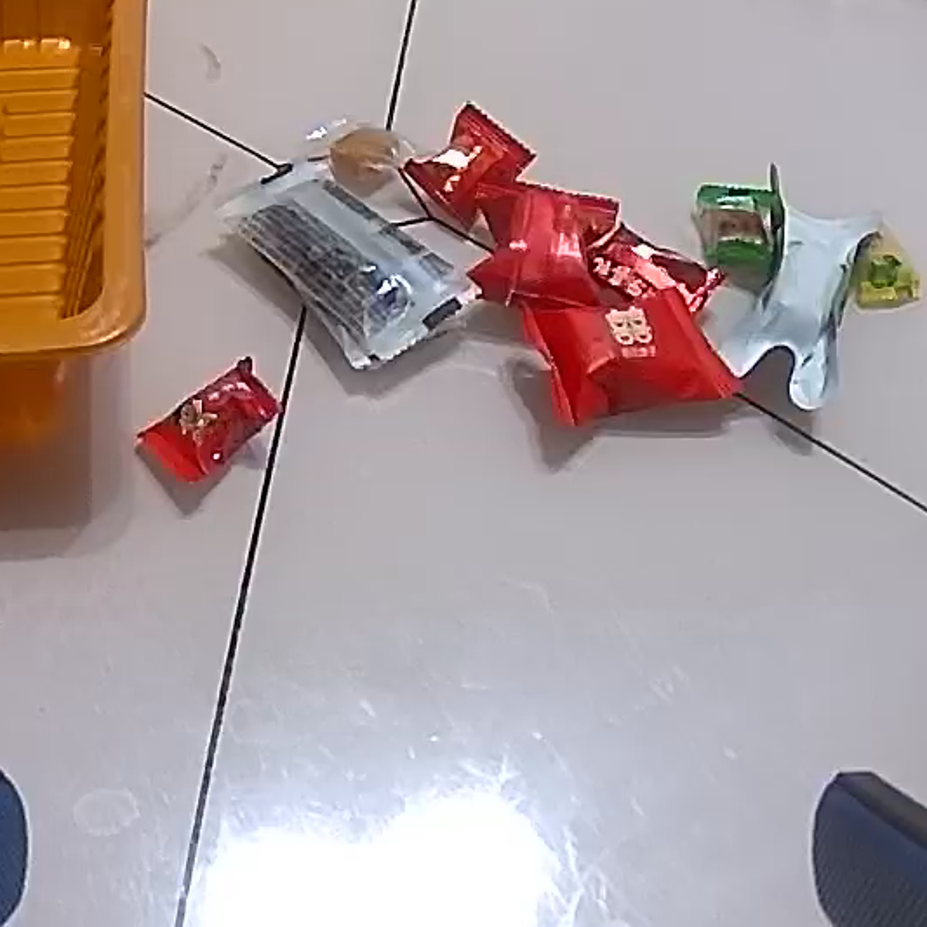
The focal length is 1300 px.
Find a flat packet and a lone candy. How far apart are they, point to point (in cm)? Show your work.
Flat packet: at (360, 261), depth ≈ 43.0 cm
Lone candy: at (207, 418), depth ≈ 39.0 cm
Gap across the image ≈ 7.0 cm
Depth gap = 43.0 - 39.0 = 4.0 cm
Straight-line distance = sqrt(gap across the image^2 + depth gap^2) = sqrt(7.0^2 + 4.0^2) = 8.1 cm
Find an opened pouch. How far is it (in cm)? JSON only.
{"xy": [804, 293], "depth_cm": 45.2}
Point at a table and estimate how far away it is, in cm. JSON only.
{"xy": [630, 623], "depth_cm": 38.5}
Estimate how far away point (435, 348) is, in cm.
44.4
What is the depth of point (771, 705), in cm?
37.3
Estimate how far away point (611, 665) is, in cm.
37.6
